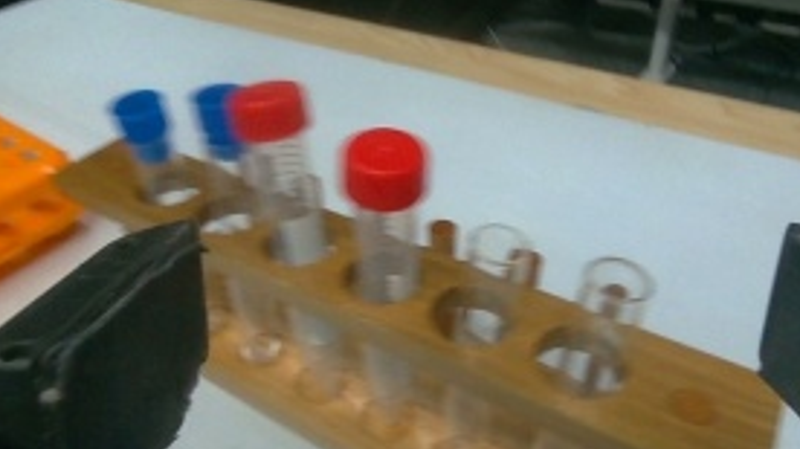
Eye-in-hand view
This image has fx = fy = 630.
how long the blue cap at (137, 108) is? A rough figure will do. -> 2 cm
